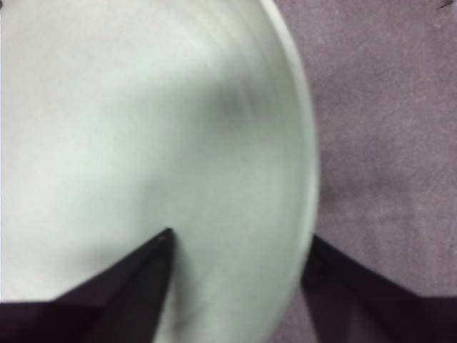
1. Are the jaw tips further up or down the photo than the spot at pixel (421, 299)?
up
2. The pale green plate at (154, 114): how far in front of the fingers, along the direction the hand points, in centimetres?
1.7 centimetres
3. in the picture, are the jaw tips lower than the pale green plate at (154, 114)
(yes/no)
yes
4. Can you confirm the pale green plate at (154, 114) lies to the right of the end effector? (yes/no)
no
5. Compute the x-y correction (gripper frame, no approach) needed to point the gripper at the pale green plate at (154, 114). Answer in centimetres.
3.2 centimetres to the left / 4.7 centimetres up
